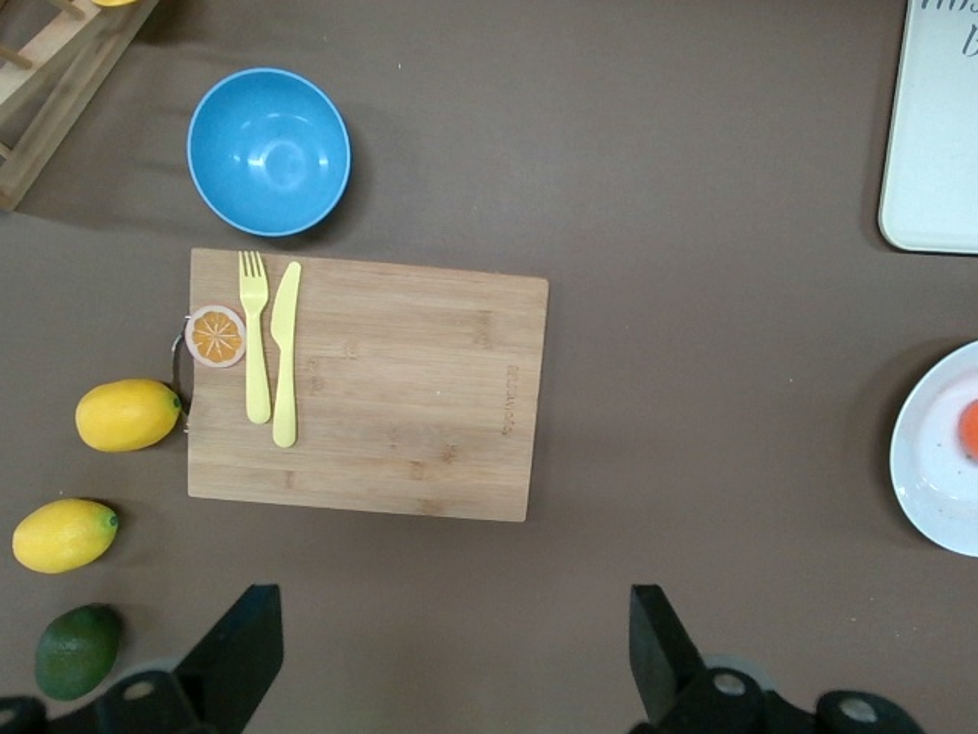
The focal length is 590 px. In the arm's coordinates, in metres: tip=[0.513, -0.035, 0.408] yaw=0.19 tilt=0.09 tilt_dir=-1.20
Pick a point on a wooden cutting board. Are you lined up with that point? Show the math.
Wooden cutting board: at (369, 387)
Spot straight below the gripper: (476, 366)
Gap right in the image ≈ -0.102 m
Gap up in the image ≈ -0.017 m
Image right, in the arm's axes = (cos(yaw), sin(yaw)) = (cos(0.19), sin(0.19)) = (0.982, 0.189)
Image up, in the arm's axes = (-sin(yaw), cos(yaw)) = (-0.189, 0.982)
Move = gap right * image right + gap up * image up = -0.102 * (0.982, 0.189) + (-0.017) * (-0.189, 0.982) = (-0.097, -0.036) m
New position = tip + move = (0.513, -0.035) + (-0.097, -0.036) = (0.416, -0.071) m
Length of the move = sqrt((-0.097)^2 + (-0.036)^2) = 0.103 m
Lined up (within 0.02 m)? 0.103 >= 0.02, so no
